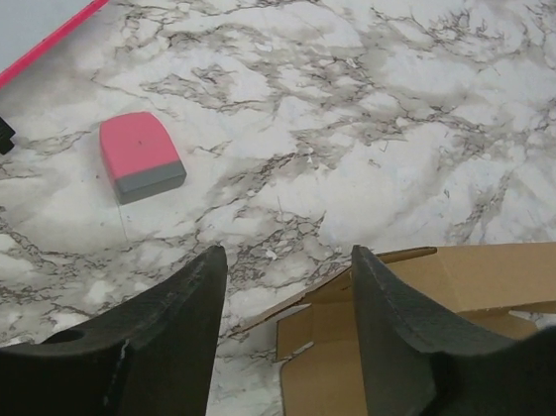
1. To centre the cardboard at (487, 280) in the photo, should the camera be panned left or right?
right
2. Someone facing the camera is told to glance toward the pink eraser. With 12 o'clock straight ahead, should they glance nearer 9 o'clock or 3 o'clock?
3 o'clock
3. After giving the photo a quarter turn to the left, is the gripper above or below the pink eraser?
above
